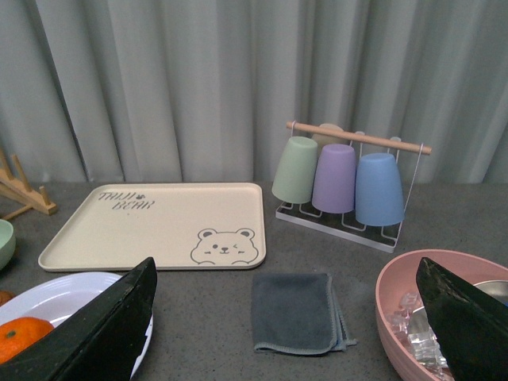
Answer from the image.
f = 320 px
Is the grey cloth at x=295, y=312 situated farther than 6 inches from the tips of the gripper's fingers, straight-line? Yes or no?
Yes.

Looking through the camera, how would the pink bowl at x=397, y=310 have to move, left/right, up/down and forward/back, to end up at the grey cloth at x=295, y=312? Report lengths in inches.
Left 5.0 inches, then down 0.5 inches, then forward 1.2 inches.

